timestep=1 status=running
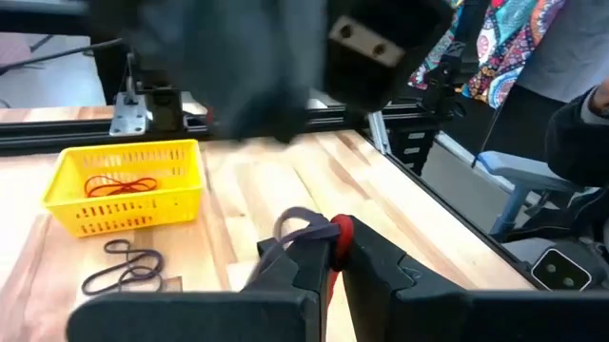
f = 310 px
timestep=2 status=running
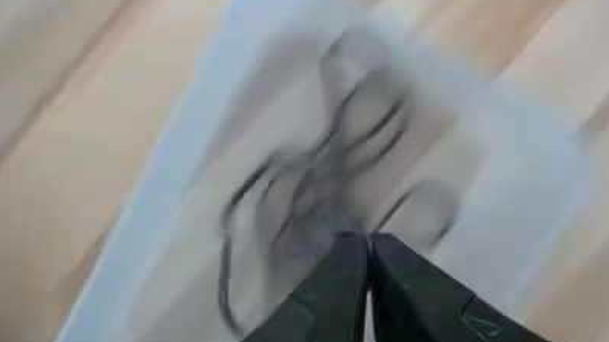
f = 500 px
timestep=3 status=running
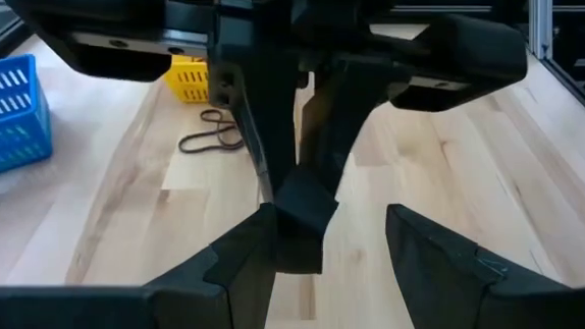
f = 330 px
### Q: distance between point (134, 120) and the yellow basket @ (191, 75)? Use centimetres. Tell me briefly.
Going straight from point (134, 120) to the yellow basket @ (191, 75) covers 8.0cm.

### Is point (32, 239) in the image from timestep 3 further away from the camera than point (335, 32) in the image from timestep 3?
Yes.

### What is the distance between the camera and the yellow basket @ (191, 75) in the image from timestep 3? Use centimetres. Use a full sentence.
The camera sees the yellow basket @ (191, 75) in the image from timestep 3 at a depth of 34.2cm.

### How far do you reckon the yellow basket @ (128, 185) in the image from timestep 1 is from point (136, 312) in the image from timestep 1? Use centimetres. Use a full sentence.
Measured in 3D, the distance from the yellow basket @ (128, 185) in the image from timestep 1 to point (136, 312) in the image from timestep 1 is 42.2cm.

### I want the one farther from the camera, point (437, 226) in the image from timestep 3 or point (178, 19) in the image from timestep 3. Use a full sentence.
Depth comparison of point (437, 226) in the image from timestep 3 and point (178, 19) in the image from timestep 3: the farther is point (178, 19) in the image from timestep 3.

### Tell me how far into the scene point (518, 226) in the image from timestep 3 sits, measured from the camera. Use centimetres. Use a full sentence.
Relative to the camera, point (518, 226) in the image from timestep 3 sits at a depth of 25.7cm.

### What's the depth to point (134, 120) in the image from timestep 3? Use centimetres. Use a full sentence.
Relative to the camera, point (134, 120) in the image from timestep 3 sits at a depth of 35.7cm.

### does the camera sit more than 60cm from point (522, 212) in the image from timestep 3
No.

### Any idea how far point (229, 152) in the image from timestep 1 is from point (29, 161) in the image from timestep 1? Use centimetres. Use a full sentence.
The Euclidean distance from point (229, 152) in the image from timestep 1 to point (29, 161) in the image from timestep 1 measures 27.4cm.

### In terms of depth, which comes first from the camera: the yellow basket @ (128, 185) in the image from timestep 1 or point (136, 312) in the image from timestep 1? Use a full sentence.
In the comparison between the yellow basket @ (128, 185) in the image from timestep 1 and point (136, 312) in the image from timestep 1, the closer to the camera is point (136, 312) in the image from timestep 1.

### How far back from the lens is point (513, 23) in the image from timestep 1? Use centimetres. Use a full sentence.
The distance from the camera to point (513, 23) in the image from timestep 1 is 193.1cm.

